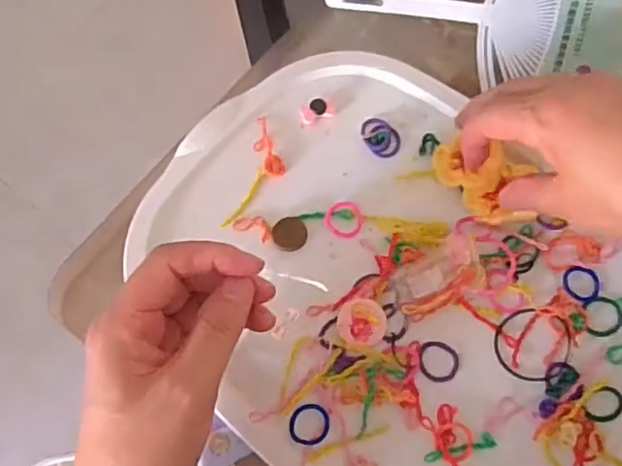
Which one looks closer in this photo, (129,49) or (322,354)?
(322,354)

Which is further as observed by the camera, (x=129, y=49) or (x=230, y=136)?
(x=129, y=49)

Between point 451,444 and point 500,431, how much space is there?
0.029 metres

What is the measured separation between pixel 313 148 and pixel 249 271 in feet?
0.454

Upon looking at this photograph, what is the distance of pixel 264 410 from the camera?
34.6 cm

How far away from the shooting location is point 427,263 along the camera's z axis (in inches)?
14.25

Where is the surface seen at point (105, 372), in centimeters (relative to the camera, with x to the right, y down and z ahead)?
(-8.5, 5.8, 26.6)

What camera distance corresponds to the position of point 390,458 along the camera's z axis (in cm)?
33.9

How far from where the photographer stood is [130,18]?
5.341ft

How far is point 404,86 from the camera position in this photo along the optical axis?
41.7 centimetres

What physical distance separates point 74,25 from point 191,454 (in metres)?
1.540

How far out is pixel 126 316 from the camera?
26.8cm

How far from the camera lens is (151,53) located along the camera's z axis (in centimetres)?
167.5

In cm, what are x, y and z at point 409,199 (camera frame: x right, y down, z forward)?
(6.1, -2.1, 39.2)

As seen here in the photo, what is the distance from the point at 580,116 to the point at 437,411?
17.2 cm

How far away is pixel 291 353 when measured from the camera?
35.9 cm

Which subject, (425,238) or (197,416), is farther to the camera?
(425,238)

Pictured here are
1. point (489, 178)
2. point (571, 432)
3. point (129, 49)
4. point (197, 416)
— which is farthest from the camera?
point (129, 49)

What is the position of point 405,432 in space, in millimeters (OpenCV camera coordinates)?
(51, 108, 343)

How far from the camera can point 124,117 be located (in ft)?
5.446

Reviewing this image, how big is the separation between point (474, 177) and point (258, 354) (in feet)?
0.535

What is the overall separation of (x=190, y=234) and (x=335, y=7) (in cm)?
20.4

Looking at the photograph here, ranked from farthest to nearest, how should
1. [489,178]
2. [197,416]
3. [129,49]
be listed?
[129,49], [489,178], [197,416]
